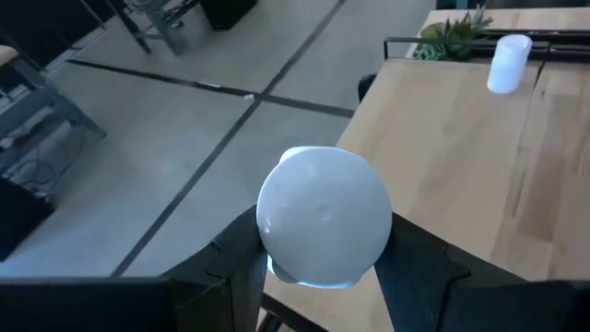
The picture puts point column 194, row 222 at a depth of 169 cm.
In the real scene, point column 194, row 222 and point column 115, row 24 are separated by 400 cm, point to point.
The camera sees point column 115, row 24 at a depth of 422 cm.
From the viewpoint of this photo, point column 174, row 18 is 294 cm away.
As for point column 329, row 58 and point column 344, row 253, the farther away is point column 329, row 58.
